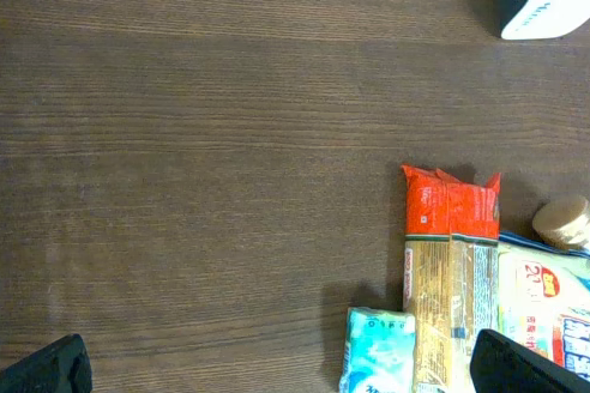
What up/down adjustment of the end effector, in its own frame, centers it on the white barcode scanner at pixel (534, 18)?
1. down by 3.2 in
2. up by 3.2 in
2

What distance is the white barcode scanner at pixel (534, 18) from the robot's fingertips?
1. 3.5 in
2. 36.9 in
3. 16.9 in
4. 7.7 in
3

